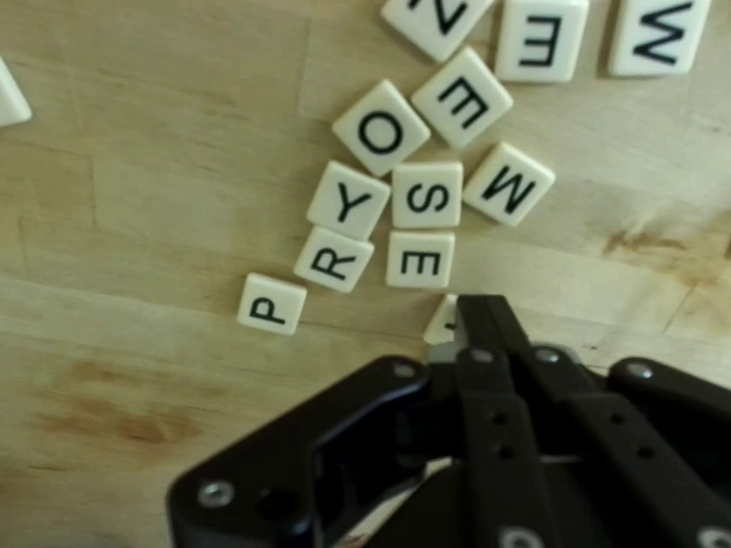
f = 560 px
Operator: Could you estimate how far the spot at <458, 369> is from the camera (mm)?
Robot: About 122 mm.
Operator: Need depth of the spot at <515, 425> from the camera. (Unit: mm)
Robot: About 94 mm.
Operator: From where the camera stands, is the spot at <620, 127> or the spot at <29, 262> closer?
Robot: The spot at <620, 127>.
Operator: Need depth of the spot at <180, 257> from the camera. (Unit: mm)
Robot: About 169 mm.
